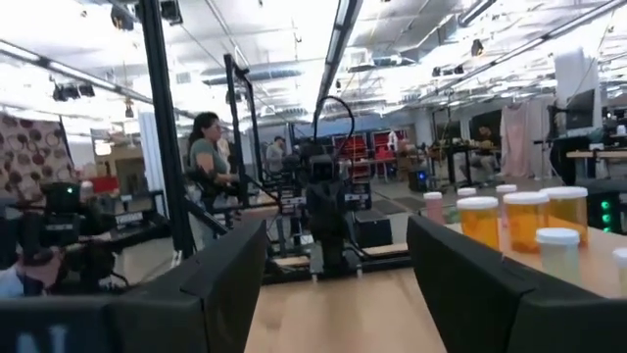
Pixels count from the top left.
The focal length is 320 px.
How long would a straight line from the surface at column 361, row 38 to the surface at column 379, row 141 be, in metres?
1.711 metres
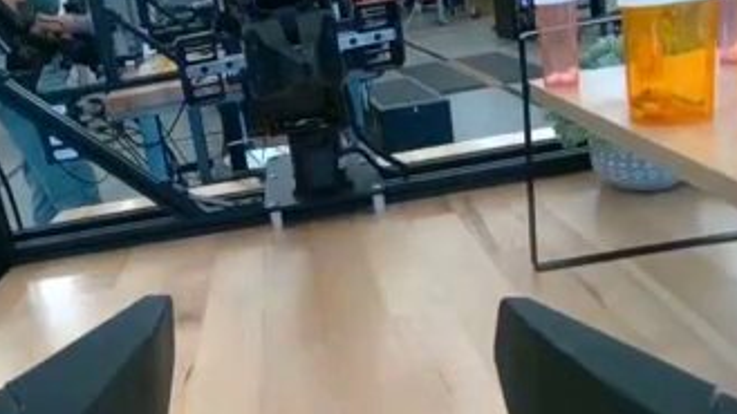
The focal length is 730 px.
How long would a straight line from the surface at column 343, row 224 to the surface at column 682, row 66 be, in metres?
0.415 metres
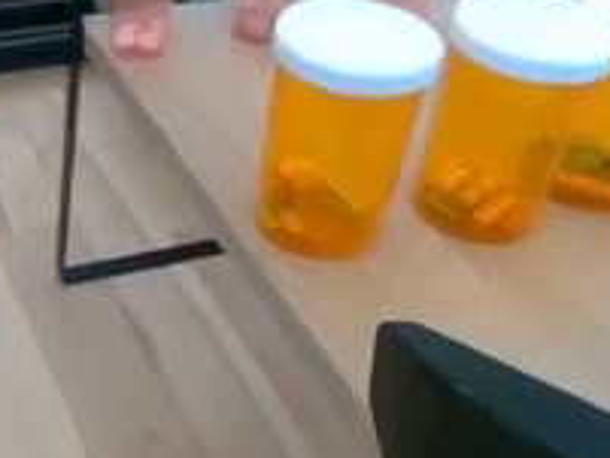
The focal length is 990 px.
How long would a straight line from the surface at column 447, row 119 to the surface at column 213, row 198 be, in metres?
0.076 metres
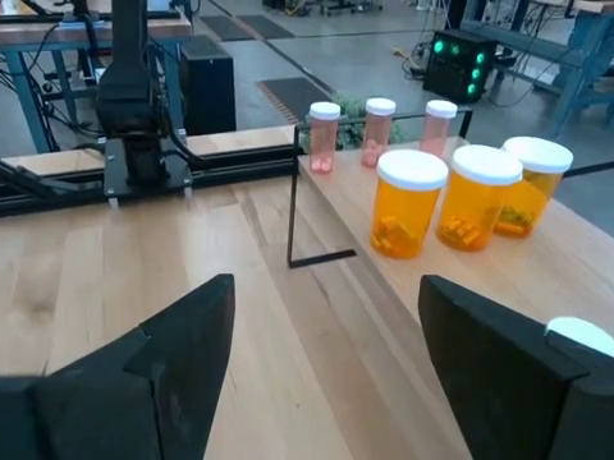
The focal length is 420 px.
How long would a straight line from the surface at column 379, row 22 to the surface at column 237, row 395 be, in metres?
5.843 metres
